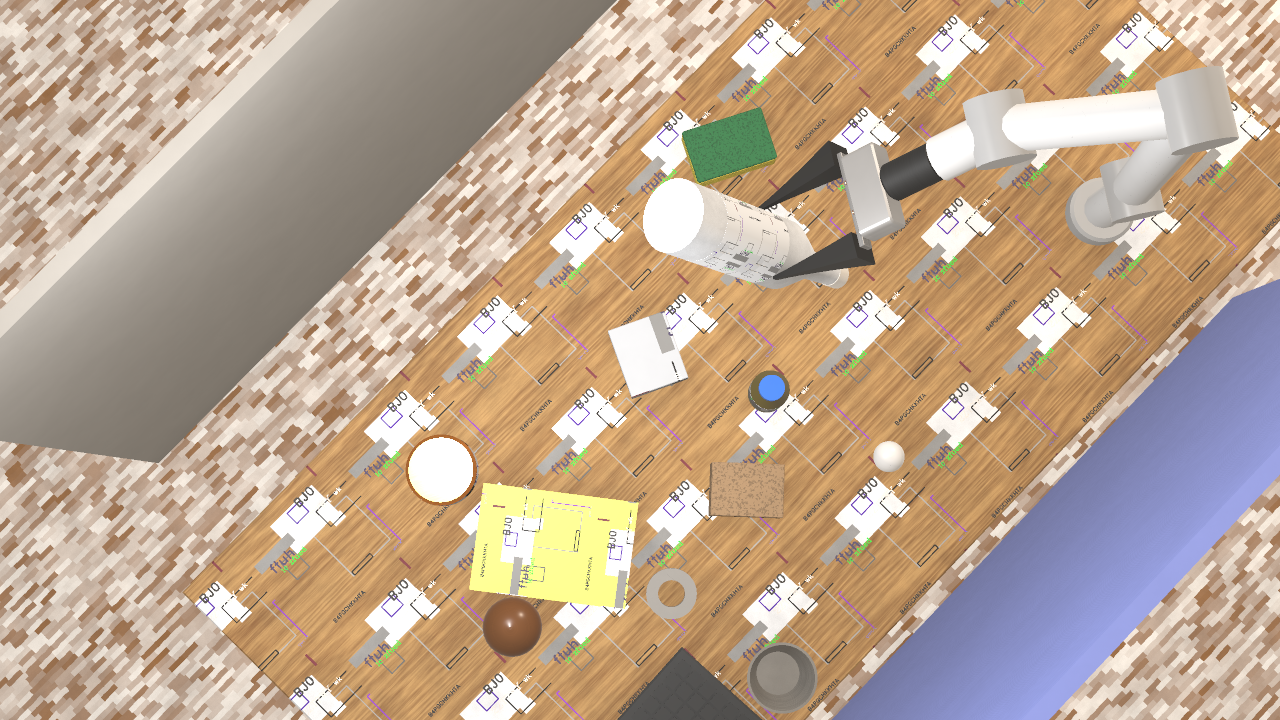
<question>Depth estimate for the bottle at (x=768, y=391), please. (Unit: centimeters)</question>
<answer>about 226 cm</answer>
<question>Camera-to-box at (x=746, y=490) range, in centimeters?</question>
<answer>about 227 cm</answer>
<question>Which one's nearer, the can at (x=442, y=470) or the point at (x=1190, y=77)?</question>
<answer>the point at (x=1190, y=77)</answer>
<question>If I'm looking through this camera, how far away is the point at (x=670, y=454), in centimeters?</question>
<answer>about 235 cm</answer>
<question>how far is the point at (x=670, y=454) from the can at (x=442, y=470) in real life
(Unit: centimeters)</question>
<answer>about 27 cm</answer>
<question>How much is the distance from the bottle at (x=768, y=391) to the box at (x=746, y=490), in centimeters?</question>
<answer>about 12 cm</answer>
